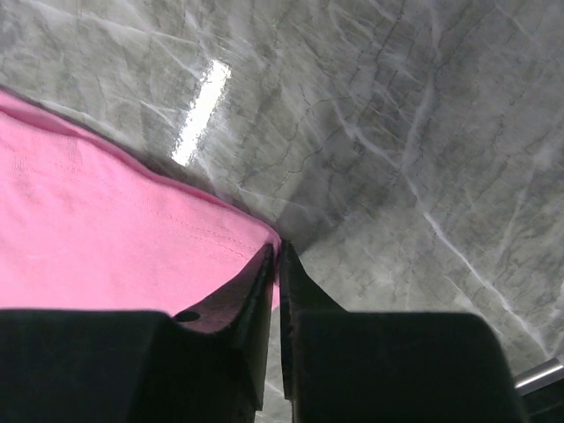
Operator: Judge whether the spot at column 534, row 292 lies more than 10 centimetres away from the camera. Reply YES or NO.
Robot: YES.
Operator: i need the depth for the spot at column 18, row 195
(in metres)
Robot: Approximately 0.146 metres.
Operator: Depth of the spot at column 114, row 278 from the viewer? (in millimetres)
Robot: Approximately 171 millimetres.
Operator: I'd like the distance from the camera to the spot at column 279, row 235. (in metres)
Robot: Approximately 0.146 metres.
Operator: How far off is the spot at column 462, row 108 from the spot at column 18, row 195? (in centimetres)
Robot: Approximately 17.6 centimetres.
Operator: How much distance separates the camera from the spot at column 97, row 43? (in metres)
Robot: Approximately 0.110 metres.
